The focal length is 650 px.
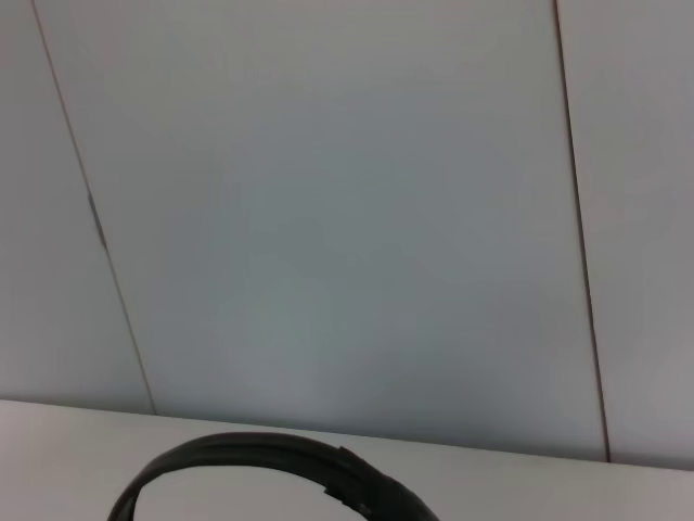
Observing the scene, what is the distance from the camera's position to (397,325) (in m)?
0.47

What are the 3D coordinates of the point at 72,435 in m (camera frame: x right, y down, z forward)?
(-0.250, 0.154, 0.588)

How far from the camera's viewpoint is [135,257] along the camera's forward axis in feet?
1.85

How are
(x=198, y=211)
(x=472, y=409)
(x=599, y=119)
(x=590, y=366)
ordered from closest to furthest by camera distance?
(x=599, y=119)
(x=590, y=366)
(x=472, y=409)
(x=198, y=211)

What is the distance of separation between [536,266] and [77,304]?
42.4 cm

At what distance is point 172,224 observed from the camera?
1.746 ft

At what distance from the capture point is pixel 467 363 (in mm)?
449

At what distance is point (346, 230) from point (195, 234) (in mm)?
138

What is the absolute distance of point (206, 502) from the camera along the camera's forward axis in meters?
0.44

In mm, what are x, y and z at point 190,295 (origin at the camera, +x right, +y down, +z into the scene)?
(-137, 28, 549)

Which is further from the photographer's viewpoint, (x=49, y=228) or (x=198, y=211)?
(x=49, y=228)

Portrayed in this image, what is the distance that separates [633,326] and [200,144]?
32.5 cm

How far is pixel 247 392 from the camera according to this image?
1.817 feet

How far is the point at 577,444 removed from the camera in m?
0.43

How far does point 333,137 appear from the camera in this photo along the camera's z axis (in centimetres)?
44.1

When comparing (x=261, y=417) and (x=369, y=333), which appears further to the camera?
(x=261, y=417)

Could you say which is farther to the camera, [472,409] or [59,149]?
[59,149]

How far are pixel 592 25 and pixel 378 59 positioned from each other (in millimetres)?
126

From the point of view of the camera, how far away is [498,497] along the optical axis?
393 mm

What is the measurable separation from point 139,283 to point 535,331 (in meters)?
0.34

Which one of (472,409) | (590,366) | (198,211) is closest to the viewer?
(590,366)

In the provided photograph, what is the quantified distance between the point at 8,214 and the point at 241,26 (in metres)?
0.32

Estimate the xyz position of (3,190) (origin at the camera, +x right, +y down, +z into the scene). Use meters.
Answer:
(-0.320, -0.065, 0.605)
